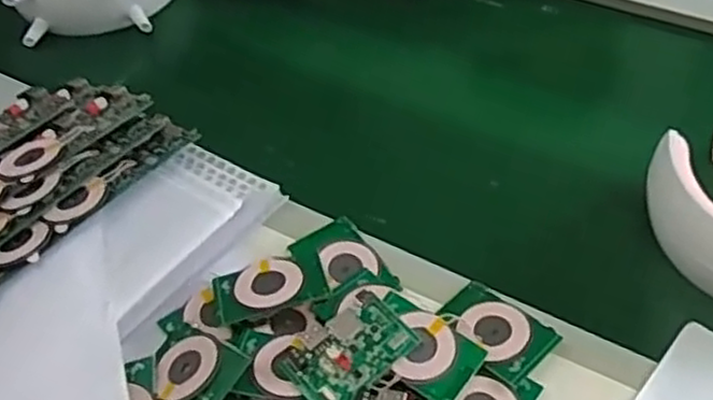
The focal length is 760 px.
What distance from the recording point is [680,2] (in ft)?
2.047

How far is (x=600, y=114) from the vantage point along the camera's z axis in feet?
3.111

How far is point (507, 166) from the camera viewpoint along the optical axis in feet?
3.166

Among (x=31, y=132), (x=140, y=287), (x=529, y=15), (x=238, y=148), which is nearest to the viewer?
(x=140, y=287)

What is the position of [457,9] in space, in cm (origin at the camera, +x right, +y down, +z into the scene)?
(11.5, -21.7, 87.7)

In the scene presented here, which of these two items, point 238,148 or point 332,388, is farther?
point 238,148

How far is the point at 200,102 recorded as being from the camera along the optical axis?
0.746 meters

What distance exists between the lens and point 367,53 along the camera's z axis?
854 mm

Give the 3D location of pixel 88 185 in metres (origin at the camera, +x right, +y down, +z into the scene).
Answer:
(-0.155, -0.008, 0.448)

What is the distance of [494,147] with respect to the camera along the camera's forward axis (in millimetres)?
956

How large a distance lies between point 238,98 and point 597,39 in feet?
1.437

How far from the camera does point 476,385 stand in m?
0.376

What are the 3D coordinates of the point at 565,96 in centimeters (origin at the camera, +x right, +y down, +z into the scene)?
(25.7, -12.8, 94.2)

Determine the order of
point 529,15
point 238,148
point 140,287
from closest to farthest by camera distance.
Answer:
point 140,287
point 238,148
point 529,15

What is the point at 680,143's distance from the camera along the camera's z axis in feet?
1.437

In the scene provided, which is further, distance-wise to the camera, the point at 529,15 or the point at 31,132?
the point at 529,15

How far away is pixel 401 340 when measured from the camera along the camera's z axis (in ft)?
1.259

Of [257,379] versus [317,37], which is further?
[317,37]

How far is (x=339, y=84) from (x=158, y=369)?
1.678 ft

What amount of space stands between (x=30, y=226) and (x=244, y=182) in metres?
0.124

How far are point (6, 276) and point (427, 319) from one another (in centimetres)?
22.6

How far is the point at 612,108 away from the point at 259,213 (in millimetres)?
622
